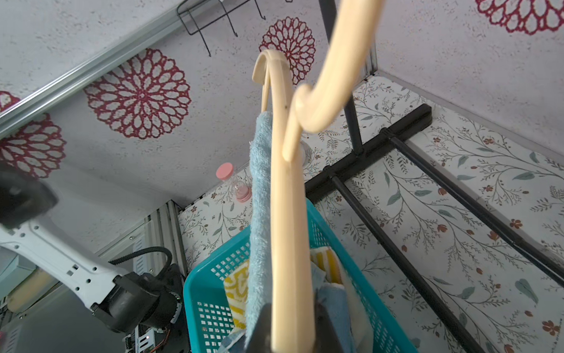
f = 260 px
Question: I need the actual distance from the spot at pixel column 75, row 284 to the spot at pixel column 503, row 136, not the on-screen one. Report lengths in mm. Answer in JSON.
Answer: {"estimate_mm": 812}

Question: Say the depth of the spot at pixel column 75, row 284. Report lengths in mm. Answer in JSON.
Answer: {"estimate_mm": 424}

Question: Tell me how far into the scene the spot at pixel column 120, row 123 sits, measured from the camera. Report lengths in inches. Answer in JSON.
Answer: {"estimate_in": 24.6}

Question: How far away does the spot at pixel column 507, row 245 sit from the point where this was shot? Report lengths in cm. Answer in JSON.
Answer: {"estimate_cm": 39.5}

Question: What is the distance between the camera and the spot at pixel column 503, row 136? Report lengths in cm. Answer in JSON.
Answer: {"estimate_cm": 50.1}

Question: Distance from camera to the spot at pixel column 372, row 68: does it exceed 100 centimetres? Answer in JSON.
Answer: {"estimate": false}

